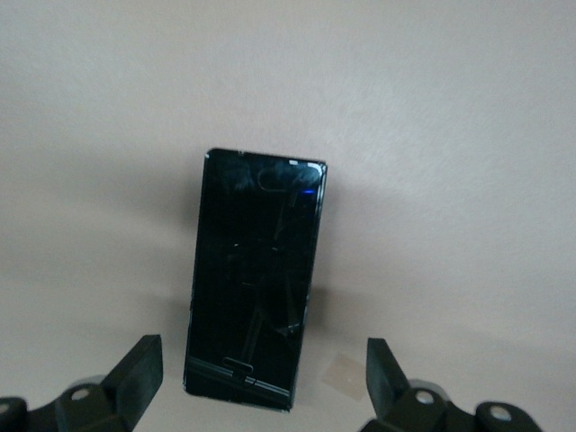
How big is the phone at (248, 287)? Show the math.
Real size ~ 13.8 cm
Endpoints: (232, 401), (267, 155)
Size in pixels = sqrt((267 - 232)**2 + (401 - 155)**2) = 248 px
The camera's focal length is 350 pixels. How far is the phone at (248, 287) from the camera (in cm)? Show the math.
Distance from the camera = focal length * real size / size in pixels = 350 * 13.8 / 248 = 19.5 cm
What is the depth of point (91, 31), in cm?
20.6
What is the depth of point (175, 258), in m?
0.223
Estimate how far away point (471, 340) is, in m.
0.219
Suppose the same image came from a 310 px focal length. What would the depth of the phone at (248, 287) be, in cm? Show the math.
Distance from the camera = focal length * real size / size in pixels = 310 * 13.8 / 248 = 17.2 cm
